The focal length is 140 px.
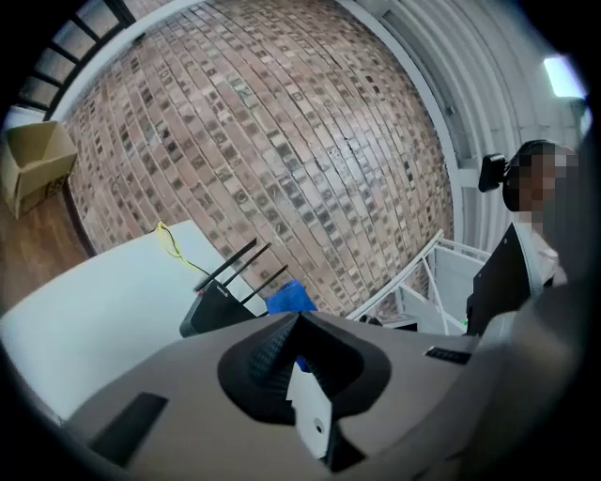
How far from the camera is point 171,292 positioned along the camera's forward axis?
0.242 metres

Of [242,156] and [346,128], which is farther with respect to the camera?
[346,128]

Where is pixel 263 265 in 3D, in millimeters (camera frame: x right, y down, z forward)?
(-165, 122, 625)

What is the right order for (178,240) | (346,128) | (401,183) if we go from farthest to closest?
(401,183) → (346,128) → (178,240)

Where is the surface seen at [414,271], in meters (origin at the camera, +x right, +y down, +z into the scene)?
(0.932, 0.272, 0.953)

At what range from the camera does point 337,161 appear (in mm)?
589

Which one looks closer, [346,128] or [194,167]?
[194,167]

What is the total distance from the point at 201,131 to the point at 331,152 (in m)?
0.564

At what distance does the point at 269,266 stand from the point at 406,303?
3.439ft

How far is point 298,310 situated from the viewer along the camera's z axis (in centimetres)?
20.7

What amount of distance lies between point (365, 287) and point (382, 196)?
0.562 m

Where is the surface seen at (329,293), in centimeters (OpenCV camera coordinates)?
(16.6, 31.2, 76.3)

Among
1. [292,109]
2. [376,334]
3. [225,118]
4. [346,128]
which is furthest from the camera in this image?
[346,128]

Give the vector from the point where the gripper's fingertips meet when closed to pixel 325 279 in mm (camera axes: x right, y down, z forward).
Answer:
(128, 165, 619)

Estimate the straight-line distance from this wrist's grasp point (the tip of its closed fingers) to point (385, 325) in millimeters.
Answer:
134

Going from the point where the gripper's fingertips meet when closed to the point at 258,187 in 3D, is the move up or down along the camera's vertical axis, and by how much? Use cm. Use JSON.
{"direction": "up", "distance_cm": 26.0}

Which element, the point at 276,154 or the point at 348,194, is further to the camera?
the point at 348,194

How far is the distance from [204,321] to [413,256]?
1.238 metres

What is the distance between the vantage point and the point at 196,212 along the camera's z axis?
0.499m

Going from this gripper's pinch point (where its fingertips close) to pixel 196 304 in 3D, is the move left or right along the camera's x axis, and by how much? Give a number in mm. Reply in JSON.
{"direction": "left", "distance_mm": 236}

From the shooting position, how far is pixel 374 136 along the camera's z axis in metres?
0.599

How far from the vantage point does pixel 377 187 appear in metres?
0.673

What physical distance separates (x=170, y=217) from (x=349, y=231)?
2.716ft

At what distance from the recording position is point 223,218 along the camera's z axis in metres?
0.533

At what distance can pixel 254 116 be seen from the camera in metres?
0.461

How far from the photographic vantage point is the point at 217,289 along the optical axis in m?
0.341

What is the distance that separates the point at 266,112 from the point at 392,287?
1.183 meters
